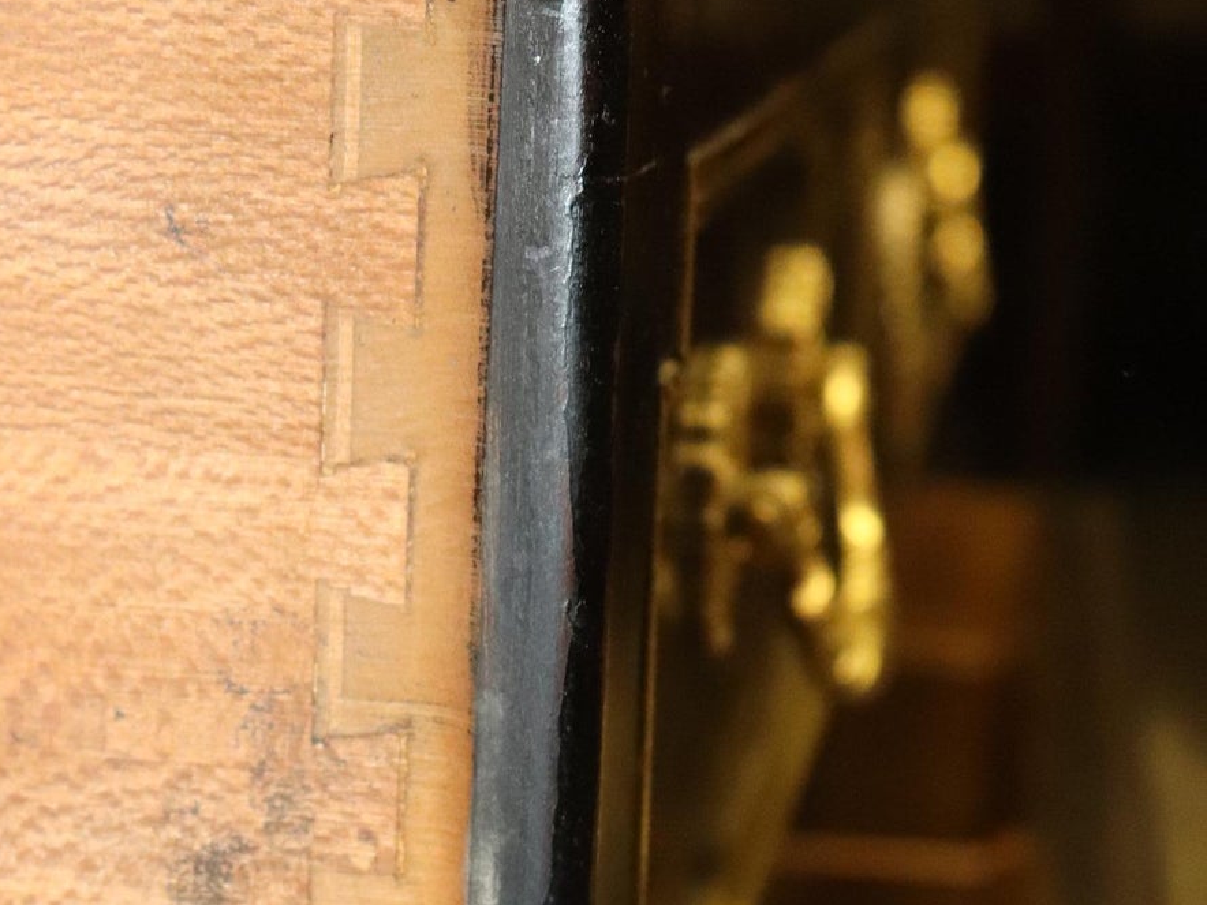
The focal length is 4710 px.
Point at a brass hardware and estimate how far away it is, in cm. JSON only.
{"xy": [778, 478], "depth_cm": 50.6}
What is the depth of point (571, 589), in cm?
40.0
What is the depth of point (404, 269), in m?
0.397
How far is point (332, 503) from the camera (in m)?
0.402
